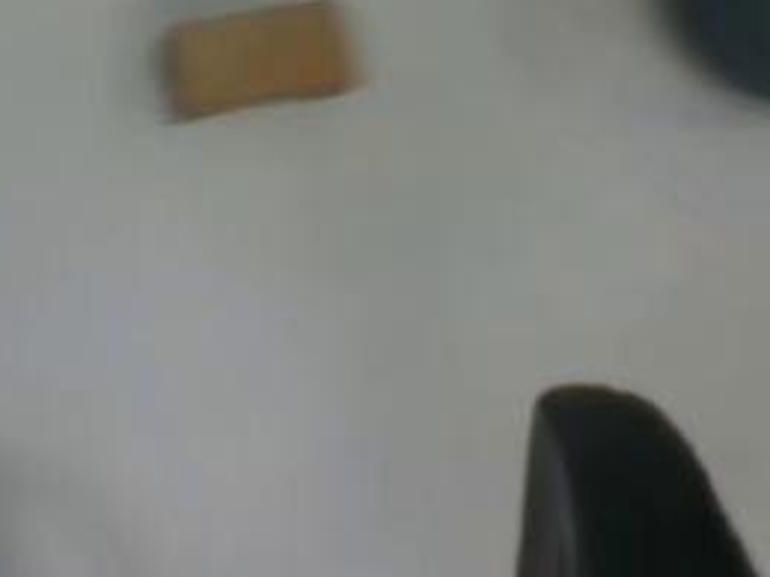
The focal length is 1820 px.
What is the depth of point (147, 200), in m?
0.631
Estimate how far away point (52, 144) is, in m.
0.633
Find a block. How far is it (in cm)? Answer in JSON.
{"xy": [280, 52], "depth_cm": 61.5}
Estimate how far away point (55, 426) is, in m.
0.613
